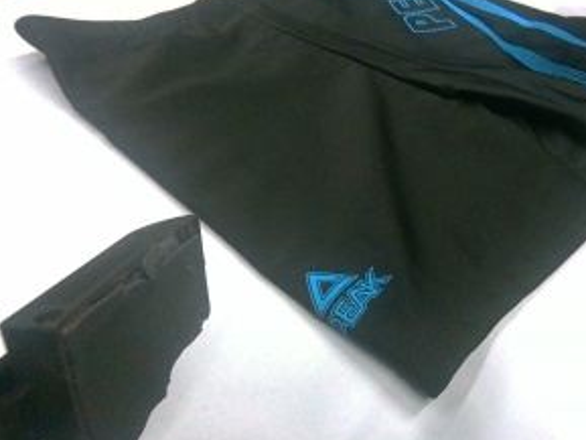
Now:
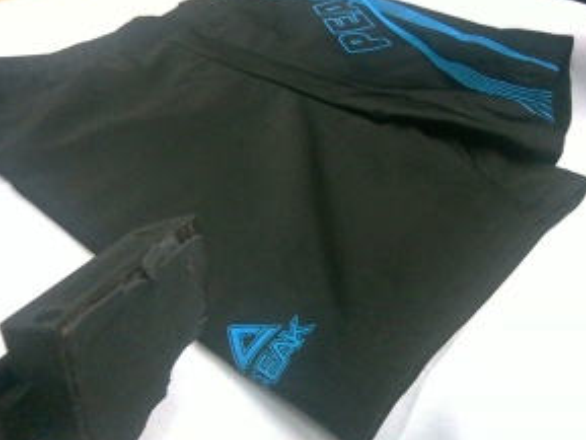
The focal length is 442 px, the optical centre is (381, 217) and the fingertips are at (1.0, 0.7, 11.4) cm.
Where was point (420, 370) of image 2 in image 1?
[493, 325]
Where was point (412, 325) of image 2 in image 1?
[483, 287]
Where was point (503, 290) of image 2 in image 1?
[573, 263]
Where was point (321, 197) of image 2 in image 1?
[391, 163]
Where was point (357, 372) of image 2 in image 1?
[432, 322]
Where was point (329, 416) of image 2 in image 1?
[404, 362]
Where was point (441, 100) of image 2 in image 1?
[508, 79]
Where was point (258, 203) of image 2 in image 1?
[331, 165]
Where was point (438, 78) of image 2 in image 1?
[504, 59]
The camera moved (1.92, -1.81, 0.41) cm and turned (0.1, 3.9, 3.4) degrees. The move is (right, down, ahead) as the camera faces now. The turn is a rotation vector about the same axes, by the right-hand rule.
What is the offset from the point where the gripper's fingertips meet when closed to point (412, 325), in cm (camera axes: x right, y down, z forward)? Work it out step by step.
In image 1: (483, 287)
Lens distortion: small
Without the rotation = (483, 287) rotated by (-0.1, -3.9, -3.4) degrees = (456, 282)
Parallax in x = 456 - 412 = 44 px
Pixels from centre = 456 - 381 = 75 px
Depth = (focal length * move right - pixels from centre * move ahead) / parallax = (442 * 1.92 - 75 * 0.41) / 44 = (848.64 - 30.75) / 44 = 817.89 / 44 = 18.6 cm
Right of the camera = (x - centre x) * depth / focal length = (412 - 381) * 18.6 / 442 = 1.3 cm
Down from the camera = (y - centre y) * depth / focal length = (325 - 217) * 18.6 / 442 = 4.5 cm
From the fingertips = (right, down, depth) - fingertips = (1.3, 4.5, 18.6) - (1.0, 0.7, 11.4) = (0.3, 3.8, 7.2) cm
Between the fingers? no
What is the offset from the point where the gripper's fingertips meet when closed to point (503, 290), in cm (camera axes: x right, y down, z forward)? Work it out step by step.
In image 1: (573, 263)
Lens distortion: small
Without the rotation = (573, 263) rotated by (-0.1, -3.9, -3.4) degrees = (541, 252)
Parallax in x = 541 - 503 = 38 px
Pixels from centre = 541 - 381 = 160 px
Depth = (focal length * move right - pixels from centre * move ahead) / parallax = (442 * 1.92 - 160 * 0.41) / 38 = (848.64 - 65.6) / 38 = 783.04 / 38 = 20.6 cm
Right of the camera = (x - centre x) * depth / focal length = (503 - 381) * 20.6 / 442 = 5.7 cm
Down from the camera = (y - centre y) * depth / focal length = (290 - 217) * 20.6 / 442 = 3.4 cm
From the fingertips = (right, down, depth) - fingertips = (5.7, 3.4, 20.6) - (1.0, 0.7, 11.4) = (4.7, 2.7, 9.2) cm
Between the fingers? no
